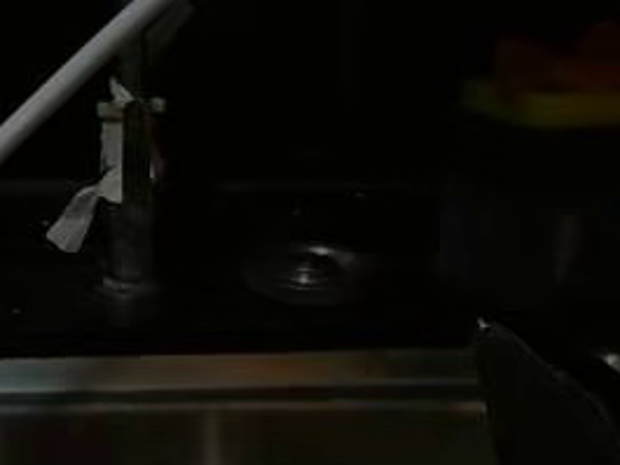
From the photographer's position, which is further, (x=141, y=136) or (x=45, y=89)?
(x=141, y=136)

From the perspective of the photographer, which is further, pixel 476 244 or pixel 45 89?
pixel 476 244

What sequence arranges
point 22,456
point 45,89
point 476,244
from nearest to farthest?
point 45,89 → point 22,456 → point 476,244

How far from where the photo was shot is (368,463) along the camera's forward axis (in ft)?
1.62

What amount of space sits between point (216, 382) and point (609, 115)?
0.25m

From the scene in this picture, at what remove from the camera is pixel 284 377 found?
0.49 meters

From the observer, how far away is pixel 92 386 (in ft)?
1.53

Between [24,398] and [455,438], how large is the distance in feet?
0.71

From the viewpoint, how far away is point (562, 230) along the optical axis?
1.783ft

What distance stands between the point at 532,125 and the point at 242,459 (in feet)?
0.75

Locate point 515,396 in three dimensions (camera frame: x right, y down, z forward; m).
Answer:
(0.021, 0.017, 0.104)

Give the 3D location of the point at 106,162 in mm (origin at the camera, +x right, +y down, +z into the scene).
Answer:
(-106, -37, 490)

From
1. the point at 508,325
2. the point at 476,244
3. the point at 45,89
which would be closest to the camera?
the point at 508,325

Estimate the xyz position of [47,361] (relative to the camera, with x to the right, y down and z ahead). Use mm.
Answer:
(-134, 66, 476)

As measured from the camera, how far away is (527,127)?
52.2 cm

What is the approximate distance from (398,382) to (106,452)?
6.03 inches

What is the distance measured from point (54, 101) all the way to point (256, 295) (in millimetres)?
200

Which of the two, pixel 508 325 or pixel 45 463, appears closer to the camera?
pixel 508 325

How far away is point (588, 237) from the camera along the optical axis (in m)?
0.55

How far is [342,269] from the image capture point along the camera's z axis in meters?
0.56

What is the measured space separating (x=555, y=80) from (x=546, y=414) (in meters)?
0.45

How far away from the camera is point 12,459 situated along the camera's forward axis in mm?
454

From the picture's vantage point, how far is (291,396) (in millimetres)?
485
